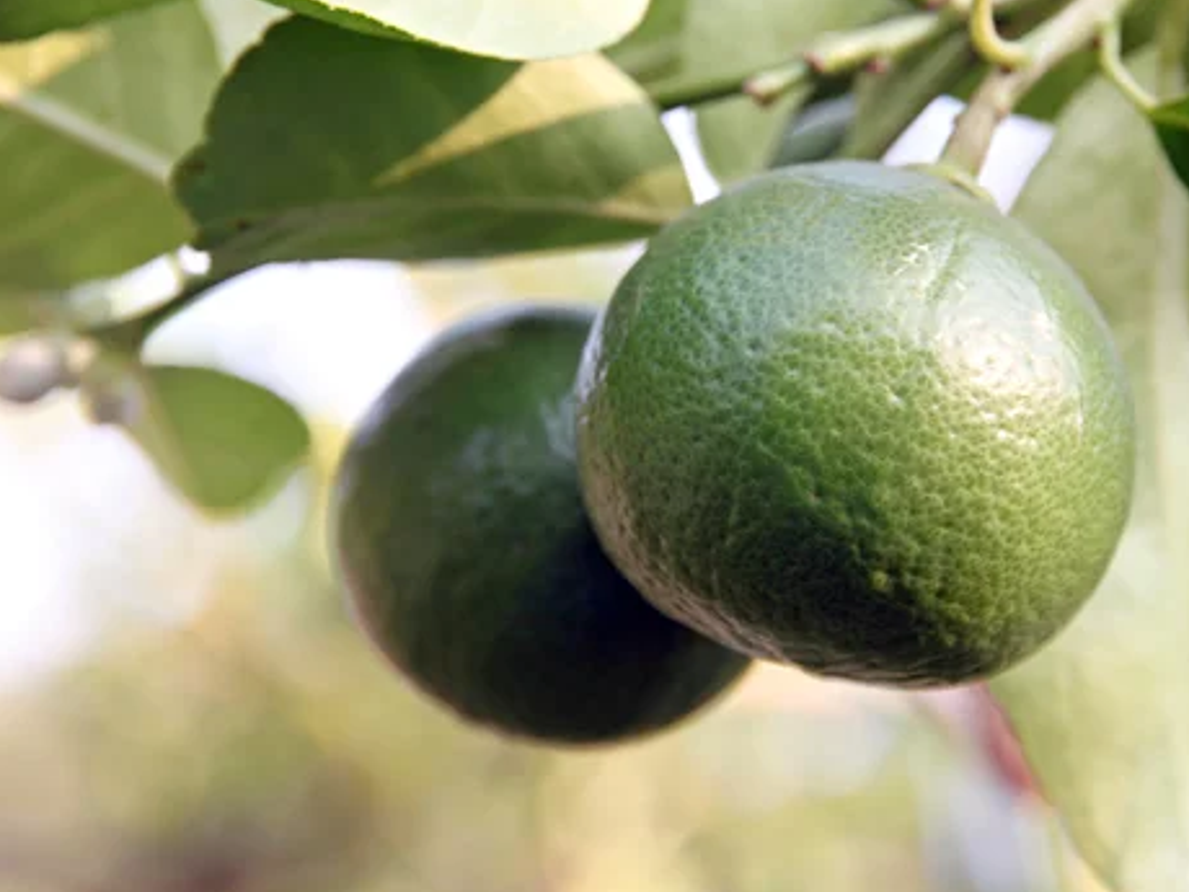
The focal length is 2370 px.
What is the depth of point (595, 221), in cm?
27.7
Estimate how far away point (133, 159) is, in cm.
30.5
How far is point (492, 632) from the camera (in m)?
0.28
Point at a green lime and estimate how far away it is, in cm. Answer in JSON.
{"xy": [859, 427], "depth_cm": 22.5}
